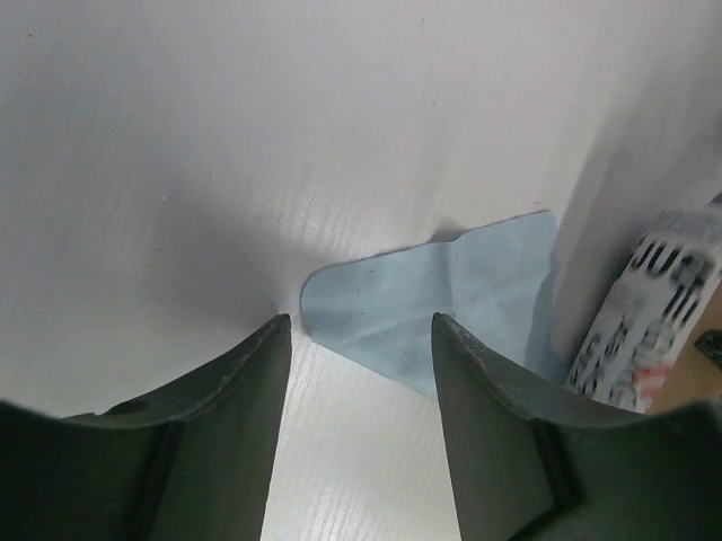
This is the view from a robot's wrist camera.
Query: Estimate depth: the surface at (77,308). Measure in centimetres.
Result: 12.1 cm.
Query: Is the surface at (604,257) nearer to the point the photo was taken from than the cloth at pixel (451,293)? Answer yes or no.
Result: No.
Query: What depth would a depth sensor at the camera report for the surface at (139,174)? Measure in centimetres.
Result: 12.0 cm.
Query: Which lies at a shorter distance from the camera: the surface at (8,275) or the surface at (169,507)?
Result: The surface at (169,507).
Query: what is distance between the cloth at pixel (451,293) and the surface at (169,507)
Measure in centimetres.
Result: 14.1 cm.
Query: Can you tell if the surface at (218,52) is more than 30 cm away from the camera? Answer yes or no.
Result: No.
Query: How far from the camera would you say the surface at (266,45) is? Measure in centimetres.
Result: 12.7 cm.
